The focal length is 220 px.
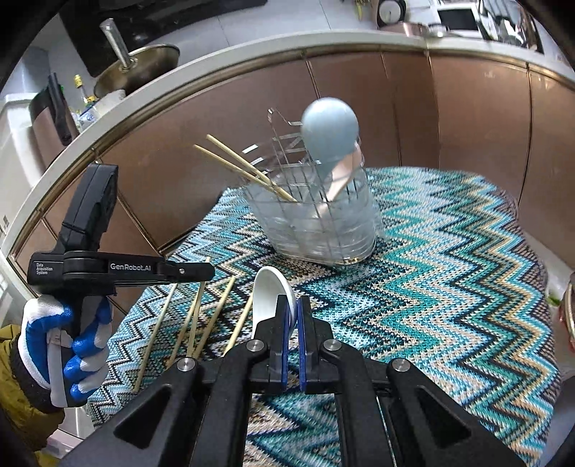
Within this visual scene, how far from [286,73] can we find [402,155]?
1.739 feet

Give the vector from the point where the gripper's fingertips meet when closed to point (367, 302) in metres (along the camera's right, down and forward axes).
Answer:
(0.071, 0.020, 0.074)

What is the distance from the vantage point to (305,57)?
0.413 metres

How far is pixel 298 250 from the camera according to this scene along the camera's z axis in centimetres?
25.9

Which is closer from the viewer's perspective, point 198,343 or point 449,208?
point 198,343

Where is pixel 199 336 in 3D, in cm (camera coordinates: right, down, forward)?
(-11.0, 11.0, 23.1)

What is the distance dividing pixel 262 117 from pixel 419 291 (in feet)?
1.609

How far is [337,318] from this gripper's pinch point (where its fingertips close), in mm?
90

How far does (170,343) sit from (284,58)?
2.035 ft

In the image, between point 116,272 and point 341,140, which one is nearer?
point 116,272

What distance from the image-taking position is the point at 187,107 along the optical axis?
0.380 m

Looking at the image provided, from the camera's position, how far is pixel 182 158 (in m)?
0.437

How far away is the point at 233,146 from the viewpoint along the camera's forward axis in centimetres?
47.7

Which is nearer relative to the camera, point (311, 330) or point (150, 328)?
point (311, 330)

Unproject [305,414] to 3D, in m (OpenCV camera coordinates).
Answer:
(0.010, 0.137, 0.140)

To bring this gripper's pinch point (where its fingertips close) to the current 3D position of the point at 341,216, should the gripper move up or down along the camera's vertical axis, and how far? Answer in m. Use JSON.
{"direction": "up", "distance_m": 0.062}

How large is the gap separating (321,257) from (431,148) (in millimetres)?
903

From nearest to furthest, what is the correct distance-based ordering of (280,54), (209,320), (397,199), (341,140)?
1. (341,140)
2. (209,320)
3. (397,199)
4. (280,54)

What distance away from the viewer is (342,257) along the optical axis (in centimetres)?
23.3

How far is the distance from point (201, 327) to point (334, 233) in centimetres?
19.1

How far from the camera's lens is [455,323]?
151 mm

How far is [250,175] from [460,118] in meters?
0.916

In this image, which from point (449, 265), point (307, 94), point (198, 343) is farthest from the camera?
point (307, 94)

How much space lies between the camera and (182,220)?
1.687 ft

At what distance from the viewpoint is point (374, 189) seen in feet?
1.104

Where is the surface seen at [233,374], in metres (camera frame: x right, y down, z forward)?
(-0.020, 0.044, 0.063)

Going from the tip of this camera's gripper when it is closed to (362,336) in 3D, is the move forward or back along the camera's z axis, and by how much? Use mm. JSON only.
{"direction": "forward", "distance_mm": 49}
